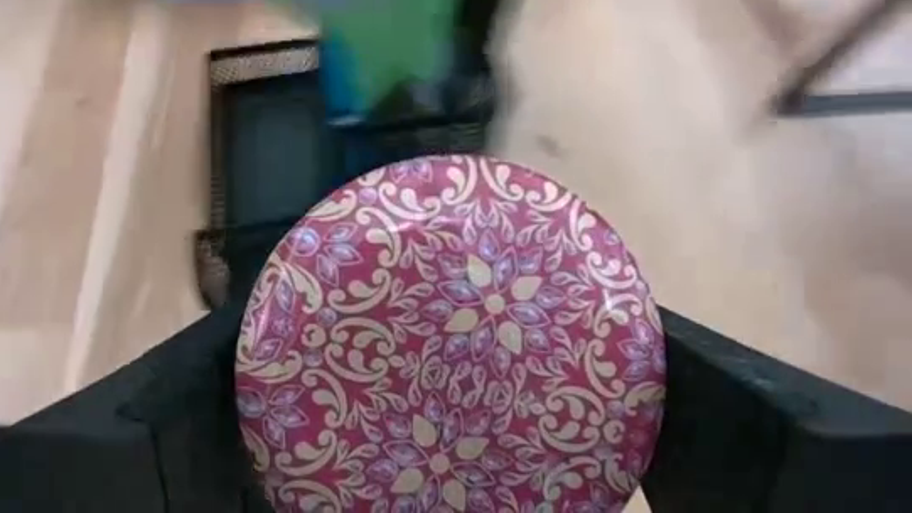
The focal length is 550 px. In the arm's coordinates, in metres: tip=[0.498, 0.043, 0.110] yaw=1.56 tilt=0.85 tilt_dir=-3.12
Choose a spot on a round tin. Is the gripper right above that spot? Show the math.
Round tin: pixel (450, 340)
Spot straight below the gripper: (430, 302)
Offset right in the image ≈ 0.001 m
Offset up in the image ≈ -0.014 m
Image right, in the arm's axes = (cos(yaw), sin(yaw)) = (cos(1.56), sin(1.56)) = (0.011, 1.000)
Image up, in the arm's axes = (-sin(yaw), cos(yaw)) = (-1.000, 0.011)
Move = offset right × image right + offset up × image up = 0.001 × (0.011, 1.000) + (-0.014) × (-1.000, 0.011) = (0.014, 0.001) m
New position = tip + move = (0.498, 0.043) + (0.014, 0.001) = (0.512, 0.044) m
Distance to move = √(0.014² + 0.001²) = 0.014 m
Lined up (within 0.02 m)? 0.014 < 0.02, so yes
